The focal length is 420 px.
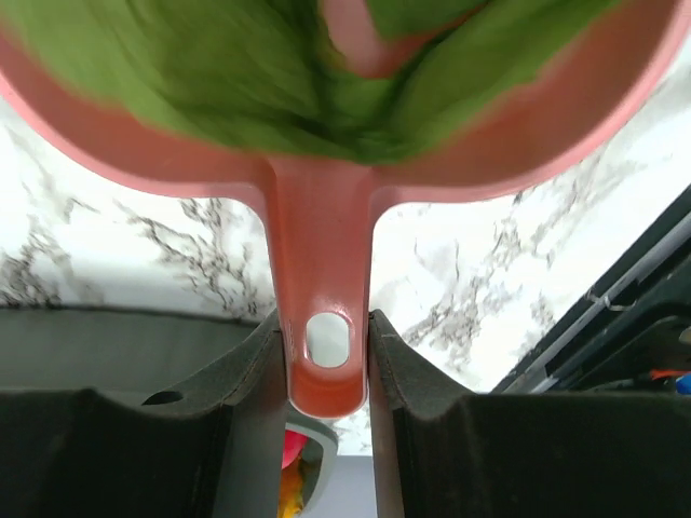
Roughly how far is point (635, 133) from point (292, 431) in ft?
0.683

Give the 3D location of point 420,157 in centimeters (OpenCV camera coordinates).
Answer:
(1.8, -2.7, 10.8)

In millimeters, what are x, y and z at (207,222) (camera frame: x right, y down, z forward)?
(-62, -18, 185)

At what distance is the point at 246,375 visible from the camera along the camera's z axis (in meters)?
0.086

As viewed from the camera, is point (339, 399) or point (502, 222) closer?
point (339, 399)

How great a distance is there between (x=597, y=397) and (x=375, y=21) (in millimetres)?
106

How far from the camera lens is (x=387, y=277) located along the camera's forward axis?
0.217 metres

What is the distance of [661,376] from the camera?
11.75 inches

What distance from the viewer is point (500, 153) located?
10.2 centimetres

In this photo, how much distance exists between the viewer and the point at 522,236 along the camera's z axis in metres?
0.193

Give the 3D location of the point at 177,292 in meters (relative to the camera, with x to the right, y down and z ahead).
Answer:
(-0.092, 0.016, 0.227)

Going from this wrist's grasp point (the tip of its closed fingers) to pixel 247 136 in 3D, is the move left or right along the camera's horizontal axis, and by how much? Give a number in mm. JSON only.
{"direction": "left", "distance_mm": 20}

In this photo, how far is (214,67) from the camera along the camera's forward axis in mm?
107

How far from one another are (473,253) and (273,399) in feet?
0.442

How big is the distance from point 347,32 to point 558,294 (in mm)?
184

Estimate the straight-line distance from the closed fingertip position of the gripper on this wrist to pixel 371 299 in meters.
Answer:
0.086

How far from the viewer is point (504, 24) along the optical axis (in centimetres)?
10.0

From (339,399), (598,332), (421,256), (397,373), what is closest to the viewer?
(397,373)

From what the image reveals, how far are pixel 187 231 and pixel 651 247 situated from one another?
0.718 ft

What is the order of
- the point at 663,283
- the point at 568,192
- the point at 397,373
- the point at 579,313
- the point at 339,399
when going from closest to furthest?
the point at 397,373
the point at 339,399
the point at 568,192
the point at 663,283
the point at 579,313

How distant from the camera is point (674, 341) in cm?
27.1

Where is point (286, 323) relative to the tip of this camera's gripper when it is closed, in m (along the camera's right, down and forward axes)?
(-0.011, -0.002, -0.028)

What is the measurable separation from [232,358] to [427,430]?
0.208 ft

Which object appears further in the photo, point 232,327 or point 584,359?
point 584,359

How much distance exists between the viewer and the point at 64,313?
0.229 metres

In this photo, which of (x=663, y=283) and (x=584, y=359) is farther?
(x=584, y=359)

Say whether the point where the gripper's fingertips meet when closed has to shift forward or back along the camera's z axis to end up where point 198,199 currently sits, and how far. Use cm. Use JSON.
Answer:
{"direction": "forward", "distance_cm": 2.5}
